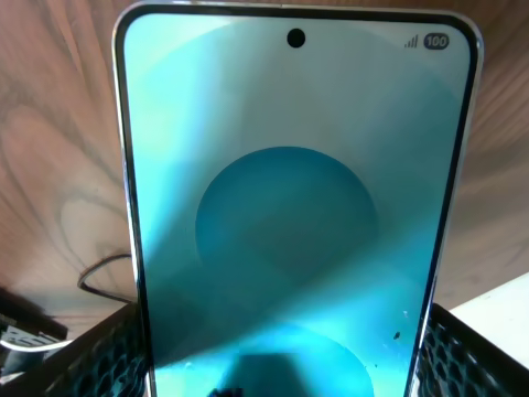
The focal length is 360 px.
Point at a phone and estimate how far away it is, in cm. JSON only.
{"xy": [294, 106], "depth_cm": 7.1}
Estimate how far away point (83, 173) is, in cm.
24.0
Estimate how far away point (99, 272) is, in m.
0.40
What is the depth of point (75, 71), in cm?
17.0
